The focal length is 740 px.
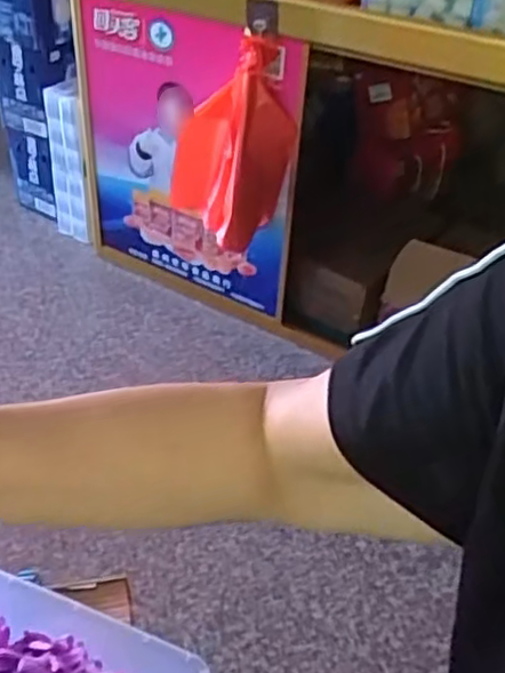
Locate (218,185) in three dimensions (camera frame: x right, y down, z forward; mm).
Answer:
(-73, -318, 1559)

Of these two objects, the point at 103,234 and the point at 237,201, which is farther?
the point at 103,234

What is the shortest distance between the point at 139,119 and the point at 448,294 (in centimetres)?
154.7

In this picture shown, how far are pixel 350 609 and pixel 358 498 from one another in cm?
90.4

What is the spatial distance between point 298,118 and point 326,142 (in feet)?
1.797

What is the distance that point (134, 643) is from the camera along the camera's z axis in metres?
0.717

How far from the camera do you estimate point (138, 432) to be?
395 millimetres

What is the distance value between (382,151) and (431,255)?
67.5cm

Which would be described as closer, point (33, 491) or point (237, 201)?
point (33, 491)

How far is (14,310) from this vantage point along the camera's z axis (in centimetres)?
186.5

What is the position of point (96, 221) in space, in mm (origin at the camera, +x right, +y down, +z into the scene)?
(-420, -311, 1961)

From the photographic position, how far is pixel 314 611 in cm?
121.1

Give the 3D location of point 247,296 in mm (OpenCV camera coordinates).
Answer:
(-14, -96, 1782)

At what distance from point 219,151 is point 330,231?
2.440ft

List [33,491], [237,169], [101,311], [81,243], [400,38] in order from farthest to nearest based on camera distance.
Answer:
1. [81,243]
2. [101,311]
3. [237,169]
4. [400,38]
5. [33,491]

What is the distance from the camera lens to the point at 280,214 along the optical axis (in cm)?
160.5

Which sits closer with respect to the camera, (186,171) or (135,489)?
(135,489)

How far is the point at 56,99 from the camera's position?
191.0 centimetres

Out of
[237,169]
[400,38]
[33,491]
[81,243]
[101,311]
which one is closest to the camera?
[33,491]

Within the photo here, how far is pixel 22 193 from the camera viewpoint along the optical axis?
224.6cm

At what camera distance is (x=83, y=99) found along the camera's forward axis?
1765 millimetres

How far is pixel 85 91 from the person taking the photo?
1.762 meters

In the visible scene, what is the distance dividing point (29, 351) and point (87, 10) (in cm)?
78.1
